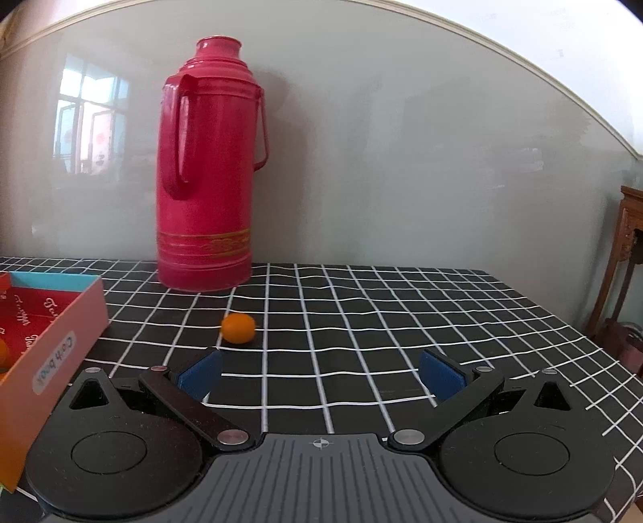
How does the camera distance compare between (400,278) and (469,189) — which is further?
(469,189)

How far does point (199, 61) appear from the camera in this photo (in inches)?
11.56

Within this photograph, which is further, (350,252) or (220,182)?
(350,252)

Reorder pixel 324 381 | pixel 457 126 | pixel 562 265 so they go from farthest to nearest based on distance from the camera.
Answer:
1. pixel 562 265
2. pixel 457 126
3. pixel 324 381

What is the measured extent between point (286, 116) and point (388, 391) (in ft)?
1.45

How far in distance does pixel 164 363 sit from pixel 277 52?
0.50 meters

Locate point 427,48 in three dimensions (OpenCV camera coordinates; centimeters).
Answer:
(21.3, -45.3, 43.9)

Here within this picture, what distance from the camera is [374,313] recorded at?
37.2 centimetres

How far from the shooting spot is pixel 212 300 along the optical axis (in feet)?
1.17

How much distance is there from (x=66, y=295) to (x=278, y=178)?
374mm

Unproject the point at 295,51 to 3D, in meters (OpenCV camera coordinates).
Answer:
(-0.042, -0.395, 0.416)

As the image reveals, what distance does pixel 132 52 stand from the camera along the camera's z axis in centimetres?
35.6

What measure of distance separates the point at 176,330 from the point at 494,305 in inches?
17.90

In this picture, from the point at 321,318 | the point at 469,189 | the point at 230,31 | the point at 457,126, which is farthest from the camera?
the point at 469,189

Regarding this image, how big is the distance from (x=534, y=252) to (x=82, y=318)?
89.1cm

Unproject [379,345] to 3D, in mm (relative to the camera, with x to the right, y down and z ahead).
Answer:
(62, 71, 305)

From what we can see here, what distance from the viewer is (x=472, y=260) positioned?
607 millimetres

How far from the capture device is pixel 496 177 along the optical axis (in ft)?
1.81

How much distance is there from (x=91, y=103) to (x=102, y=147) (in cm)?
10.3

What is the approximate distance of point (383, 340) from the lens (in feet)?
1.02

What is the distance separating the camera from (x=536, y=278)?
2.182ft

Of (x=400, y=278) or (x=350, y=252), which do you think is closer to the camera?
(x=400, y=278)

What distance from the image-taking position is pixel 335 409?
0.699ft
